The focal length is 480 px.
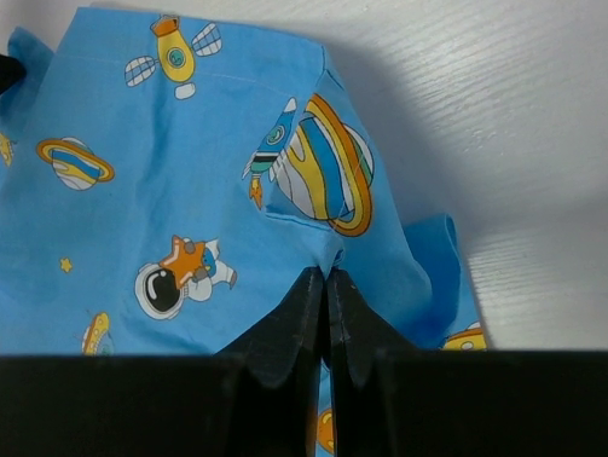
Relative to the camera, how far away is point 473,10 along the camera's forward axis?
19.5 centimetres

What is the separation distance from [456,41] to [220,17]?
0.126 meters

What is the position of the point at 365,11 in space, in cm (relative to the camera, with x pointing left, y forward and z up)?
(-2.9, 21.6, 10.1)

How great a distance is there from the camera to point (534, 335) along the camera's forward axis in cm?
21.8

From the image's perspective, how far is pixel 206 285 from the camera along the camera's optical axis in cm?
29.5

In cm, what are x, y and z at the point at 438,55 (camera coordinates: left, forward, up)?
(-6.0, 20.6, 7.7)

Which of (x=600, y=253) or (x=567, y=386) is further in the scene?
(x=600, y=253)

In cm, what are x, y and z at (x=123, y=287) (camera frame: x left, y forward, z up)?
(12.1, 32.5, -3.9)

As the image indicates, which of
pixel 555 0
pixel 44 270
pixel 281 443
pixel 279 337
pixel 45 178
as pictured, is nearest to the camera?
pixel 281 443

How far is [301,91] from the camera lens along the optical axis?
9.19 inches

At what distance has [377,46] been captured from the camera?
0.217 meters

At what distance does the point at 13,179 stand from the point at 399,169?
0.279 metres

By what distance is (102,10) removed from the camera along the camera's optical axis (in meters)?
0.287

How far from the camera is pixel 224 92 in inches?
10.33

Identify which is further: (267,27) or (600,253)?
(267,27)

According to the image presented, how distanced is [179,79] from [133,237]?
107mm

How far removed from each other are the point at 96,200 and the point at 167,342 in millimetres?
106

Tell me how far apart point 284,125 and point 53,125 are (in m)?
0.172

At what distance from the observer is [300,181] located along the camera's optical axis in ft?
0.546

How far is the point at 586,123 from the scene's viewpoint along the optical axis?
0.186 m

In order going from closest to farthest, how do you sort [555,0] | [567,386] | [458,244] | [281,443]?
1. [567,386]
2. [281,443]
3. [555,0]
4. [458,244]

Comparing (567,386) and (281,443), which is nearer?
(567,386)
